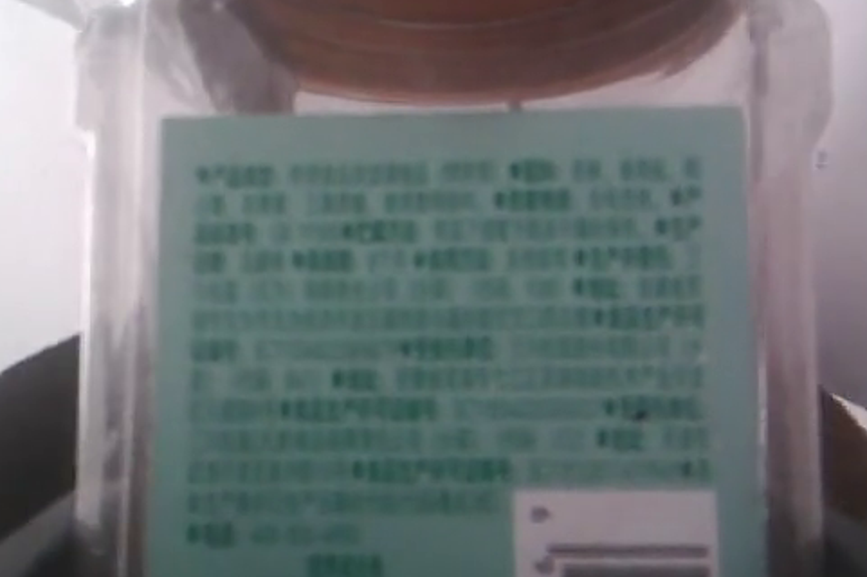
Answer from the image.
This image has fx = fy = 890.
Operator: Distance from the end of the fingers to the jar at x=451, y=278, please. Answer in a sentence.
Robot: The gap from the gripper tips to the jar at x=451, y=278 is around 60 mm.
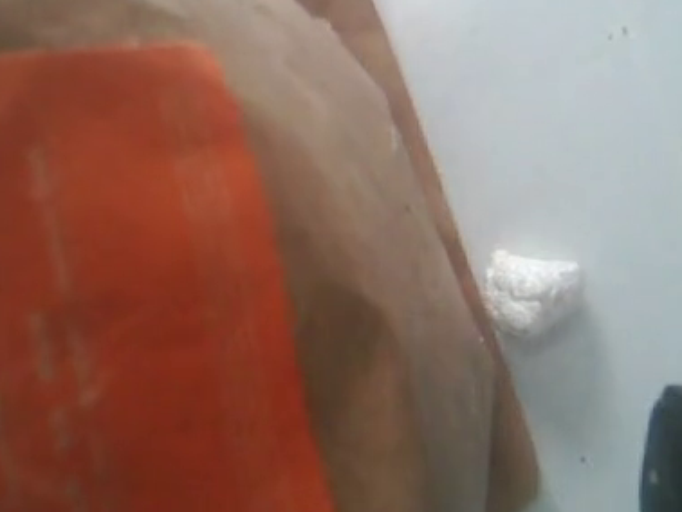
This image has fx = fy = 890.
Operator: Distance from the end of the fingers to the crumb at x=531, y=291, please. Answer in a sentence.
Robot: The gap from the gripper tips to the crumb at x=531, y=291 is around 79 mm.
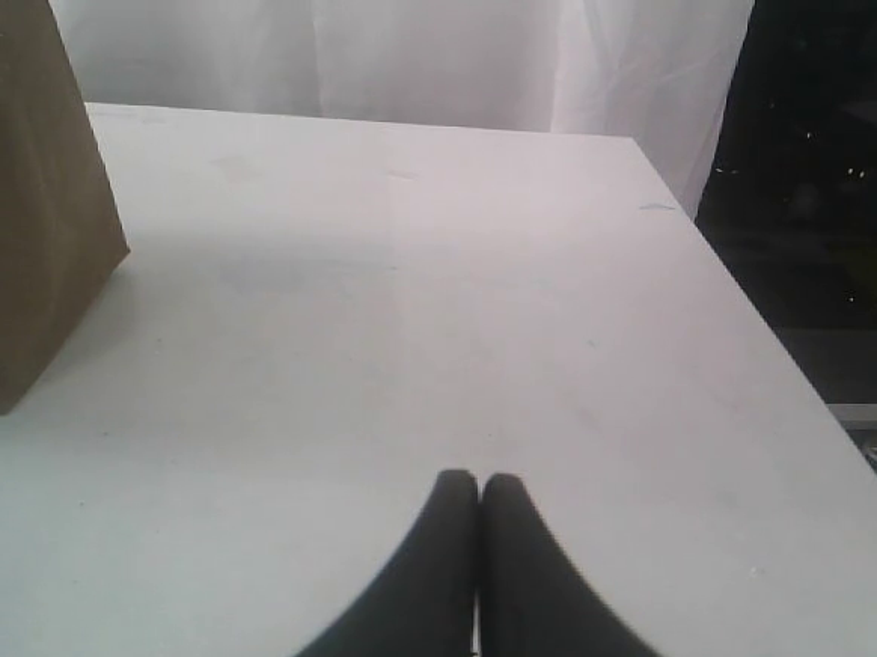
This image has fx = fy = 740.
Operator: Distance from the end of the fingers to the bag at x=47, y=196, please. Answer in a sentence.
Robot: The gap from the gripper tips to the bag at x=47, y=196 is around 351 mm.
